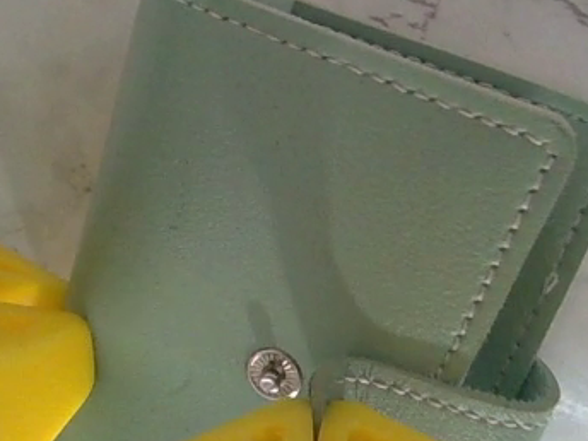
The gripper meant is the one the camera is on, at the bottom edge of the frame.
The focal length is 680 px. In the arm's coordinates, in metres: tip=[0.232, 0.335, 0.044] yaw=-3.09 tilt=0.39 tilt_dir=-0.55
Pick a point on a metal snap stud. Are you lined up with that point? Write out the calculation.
Metal snap stud: pixel (274, 376)
Going straight down, the gripper lands at: (329, 414)
Gap right in the picture ≈ -0.010 m
Gap up in the picture ≈ 0.003 m
Picture right, in the arm's axes = (cos(yaw), sin(yaw)) = (cos(-3.09), sin(-3.09)) = (-0.999, -0.052)
Picture up, in the arm's axes = (-sin(yaw), cos(yaw)) = (0.052, -0.999)
Move = gap right · picture right + gap up · picture up = -0.010 · (-0.999, -0.052) + 0.003 · (0.052, -0.999) = (0.010, -0.002) m
Goal = tip + move = (0.232, 0.335) + (0.010, -0.002) = (0.242, 0.333) m
Length of the move = √(0.010² + (-0.002)²) = 0.010 m
Lined up (within 0.02 m)? 0.010 < 0.02, so yes
